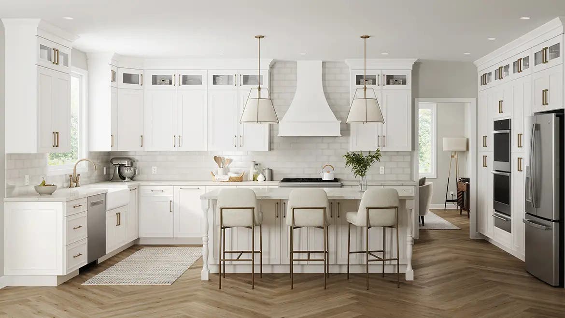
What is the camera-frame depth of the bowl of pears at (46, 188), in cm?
519.9
